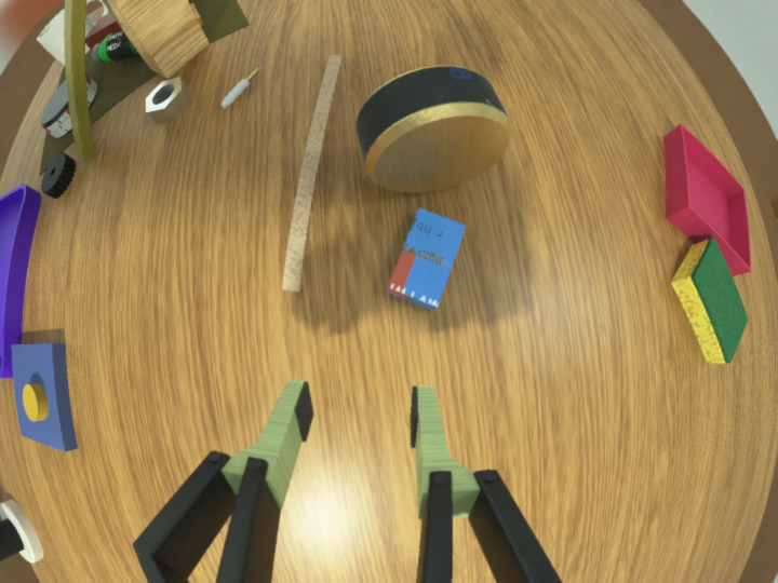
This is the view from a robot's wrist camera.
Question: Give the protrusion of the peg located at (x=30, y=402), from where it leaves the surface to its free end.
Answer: 1.3 cm

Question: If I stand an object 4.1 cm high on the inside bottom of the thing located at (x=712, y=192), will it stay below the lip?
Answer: No

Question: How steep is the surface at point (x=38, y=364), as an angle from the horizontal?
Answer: 0°

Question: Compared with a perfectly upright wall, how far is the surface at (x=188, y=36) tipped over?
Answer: 0°

